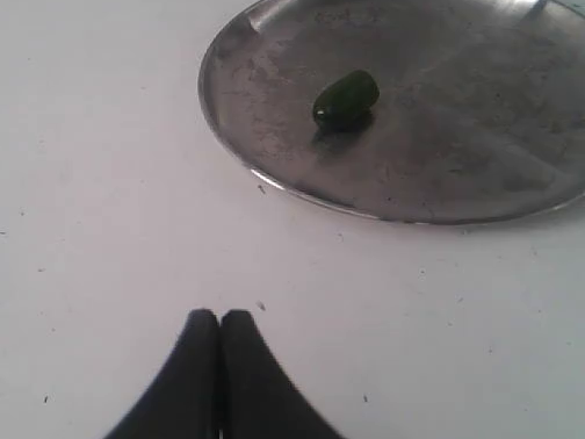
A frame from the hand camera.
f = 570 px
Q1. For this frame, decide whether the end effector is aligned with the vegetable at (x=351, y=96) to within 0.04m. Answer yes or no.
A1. no

